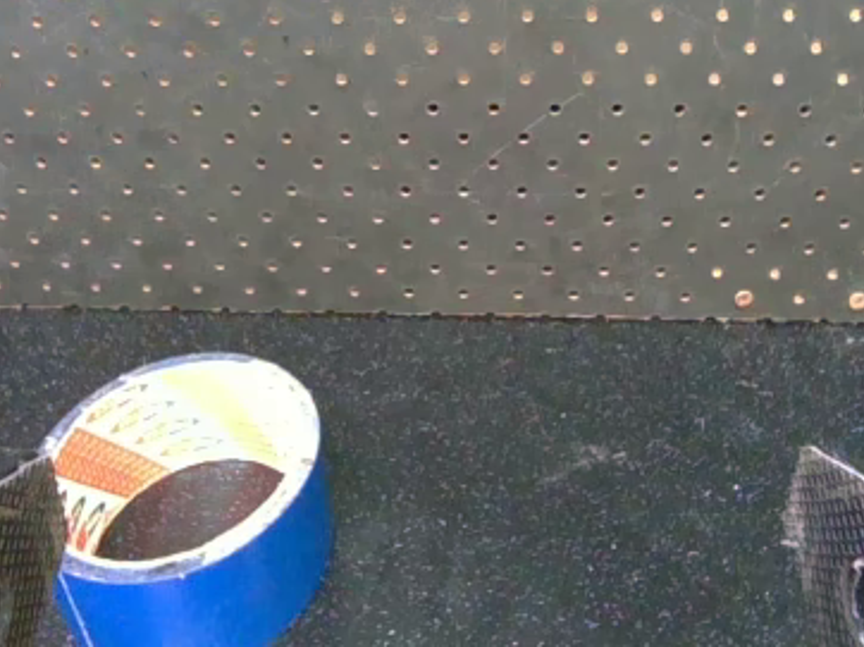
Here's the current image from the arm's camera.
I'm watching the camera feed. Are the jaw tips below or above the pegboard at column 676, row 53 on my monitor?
below

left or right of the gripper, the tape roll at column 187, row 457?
left

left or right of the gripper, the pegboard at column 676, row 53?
right

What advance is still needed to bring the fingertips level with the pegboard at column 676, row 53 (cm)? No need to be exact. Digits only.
23

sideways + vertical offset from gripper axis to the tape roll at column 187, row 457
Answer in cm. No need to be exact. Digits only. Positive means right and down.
[-9, 14]

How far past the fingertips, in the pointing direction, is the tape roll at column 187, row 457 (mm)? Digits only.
145

